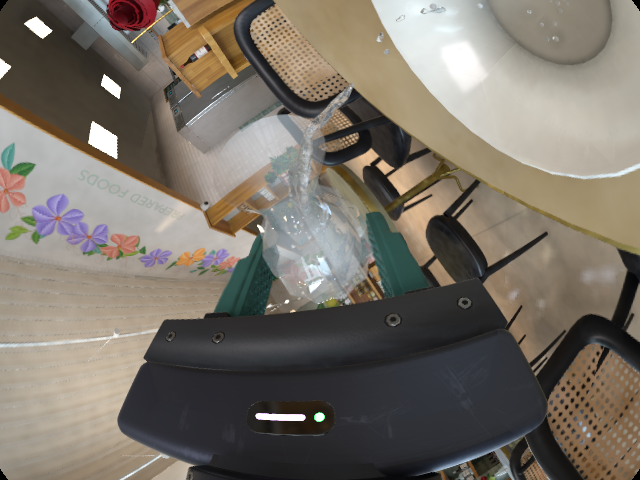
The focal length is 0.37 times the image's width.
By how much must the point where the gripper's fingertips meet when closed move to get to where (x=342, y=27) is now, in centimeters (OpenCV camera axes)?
(2.6, -24.6, 4.6)

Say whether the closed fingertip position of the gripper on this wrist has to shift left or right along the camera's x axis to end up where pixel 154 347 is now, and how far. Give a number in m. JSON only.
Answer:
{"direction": "left", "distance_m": 0.056}

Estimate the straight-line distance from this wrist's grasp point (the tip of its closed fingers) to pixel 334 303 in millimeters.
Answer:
9969

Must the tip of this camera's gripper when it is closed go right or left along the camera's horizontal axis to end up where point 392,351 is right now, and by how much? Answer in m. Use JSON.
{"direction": "right", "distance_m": 0.016}

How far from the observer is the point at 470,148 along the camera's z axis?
0.174 meters

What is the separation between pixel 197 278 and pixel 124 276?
2256 millimetres

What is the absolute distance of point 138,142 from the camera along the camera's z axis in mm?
3449

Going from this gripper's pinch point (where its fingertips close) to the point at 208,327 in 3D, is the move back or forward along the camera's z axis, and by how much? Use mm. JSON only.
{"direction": "back", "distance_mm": 86}

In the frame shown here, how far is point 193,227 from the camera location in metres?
3.634

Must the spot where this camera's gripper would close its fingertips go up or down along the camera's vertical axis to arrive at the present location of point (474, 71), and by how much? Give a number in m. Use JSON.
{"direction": "up", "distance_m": 0.086}

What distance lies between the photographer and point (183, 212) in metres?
3.161

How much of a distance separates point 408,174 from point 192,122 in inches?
128.90

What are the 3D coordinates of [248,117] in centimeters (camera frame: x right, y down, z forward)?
(-126.0, -215.8, 366.9)

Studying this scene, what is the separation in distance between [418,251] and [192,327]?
3.473 meters

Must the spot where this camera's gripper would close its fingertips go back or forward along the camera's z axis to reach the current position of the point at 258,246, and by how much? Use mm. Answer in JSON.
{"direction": "back", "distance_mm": 18}

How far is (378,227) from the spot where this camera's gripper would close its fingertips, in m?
0.042

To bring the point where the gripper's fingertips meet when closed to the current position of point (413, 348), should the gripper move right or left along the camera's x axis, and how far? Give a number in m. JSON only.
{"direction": "right", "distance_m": 0.021}

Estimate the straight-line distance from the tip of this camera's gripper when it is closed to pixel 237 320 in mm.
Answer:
93

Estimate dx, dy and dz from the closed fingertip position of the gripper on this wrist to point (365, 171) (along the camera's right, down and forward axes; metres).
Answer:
(0.317, -0.475, 1.435)

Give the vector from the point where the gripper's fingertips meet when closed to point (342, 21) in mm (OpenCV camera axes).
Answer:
(25, -246, 35)
